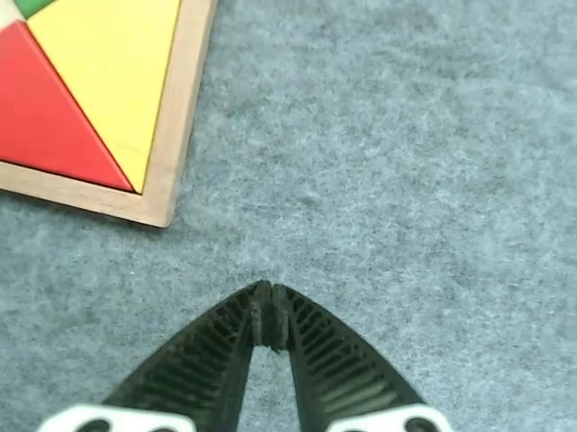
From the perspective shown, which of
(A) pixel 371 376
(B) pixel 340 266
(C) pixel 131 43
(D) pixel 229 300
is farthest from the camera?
(B) pixel 340 266

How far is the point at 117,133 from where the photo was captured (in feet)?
0.480

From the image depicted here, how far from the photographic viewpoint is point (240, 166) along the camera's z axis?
0.156m

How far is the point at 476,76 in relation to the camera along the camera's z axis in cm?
15.3

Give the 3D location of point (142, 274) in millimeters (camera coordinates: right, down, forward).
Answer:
(-62, 23, 162)

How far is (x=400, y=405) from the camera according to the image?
8.0 centimetres

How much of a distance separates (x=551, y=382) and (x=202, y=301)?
0.150 m

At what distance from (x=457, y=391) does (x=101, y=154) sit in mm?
170

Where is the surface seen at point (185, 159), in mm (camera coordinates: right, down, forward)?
(-43, -22, 156)

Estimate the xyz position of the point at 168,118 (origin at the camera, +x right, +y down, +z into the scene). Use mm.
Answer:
(-47, -35, 146)

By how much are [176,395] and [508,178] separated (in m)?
0.140

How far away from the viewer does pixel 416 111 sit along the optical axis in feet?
0.507

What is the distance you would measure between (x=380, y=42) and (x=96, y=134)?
10.9cm

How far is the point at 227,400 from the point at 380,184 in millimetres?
101

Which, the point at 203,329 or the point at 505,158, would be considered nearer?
the point at 203,329

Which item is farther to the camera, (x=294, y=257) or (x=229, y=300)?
(x=294, y=257)

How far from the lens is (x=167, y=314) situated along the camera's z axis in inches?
6.46

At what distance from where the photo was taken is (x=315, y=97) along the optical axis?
0.503ft

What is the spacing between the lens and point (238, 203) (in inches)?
6.24

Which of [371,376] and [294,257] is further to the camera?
[294,257]

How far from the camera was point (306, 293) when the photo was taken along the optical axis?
0.165 metres

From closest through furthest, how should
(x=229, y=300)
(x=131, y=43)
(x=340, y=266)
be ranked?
(x=229, y=300) → (x=131, y=43) → (x=340, y=266)

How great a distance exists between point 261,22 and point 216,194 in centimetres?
6.6
